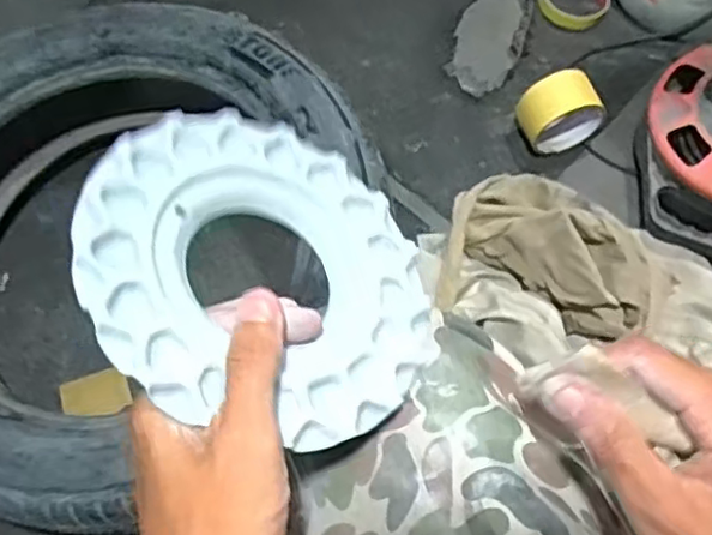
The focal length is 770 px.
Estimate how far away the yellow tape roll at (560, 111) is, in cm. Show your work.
Opposite edges: (522, 133), (596, 90)
Physical size ≈ 9.5 cm
Size in the image = √((596 − 522)² + (133 − 90)²) = 86 px
Distance = focal length × physical size / size in the image = 770 × 9.5 / 86 = 85.1 cm
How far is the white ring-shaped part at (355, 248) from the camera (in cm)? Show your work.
Opposite edges: (73, 285), (422, 285)
Physical size ≈ 16.0 cm
Size in the image = 422 − 73 = 349 px
Distance = focal length × physical size / size in the image = 770 × 16.0 / 349 = 35.3 cm
